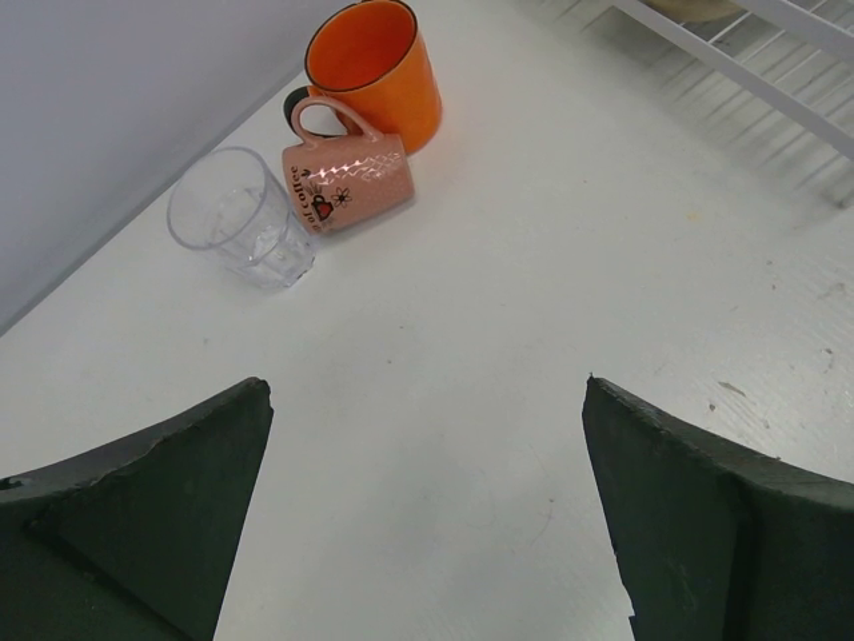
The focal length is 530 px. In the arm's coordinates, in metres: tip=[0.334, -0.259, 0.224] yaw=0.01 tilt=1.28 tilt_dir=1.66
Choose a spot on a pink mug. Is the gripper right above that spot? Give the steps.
Pink mug: at (350, 180)
Spot straight below the gripper: (516, 475)
Gap right in the picture ~ -0.101 m
Gap up in the picture ~ 0.202 m
Picture right, in the arm's axes = (cos(yaw), sin(yaw)) = (cos(0.01), sin(0.01)) = (1.000, 0.010)
Picture up, in the arm's axes = (-sin(yaw), cos(yaw)) = (-0.010, 1.000)
Move = gap right * picture right + gap up * picture up = -0.101 * (1.000, 0.010) + 0.202 * (-0.010, 1.000) = (-0.103, 0.201) m
New position = tip + move = (0.334, -0.259) + (-0.103, 0.201) = (0.231, -0.058) m
Length of the move = sqrt((-0.103)**2 + 0.201**2) = 0.226 m
Lined up (within 0.02 m)? 0.226 >= 0.02, so no
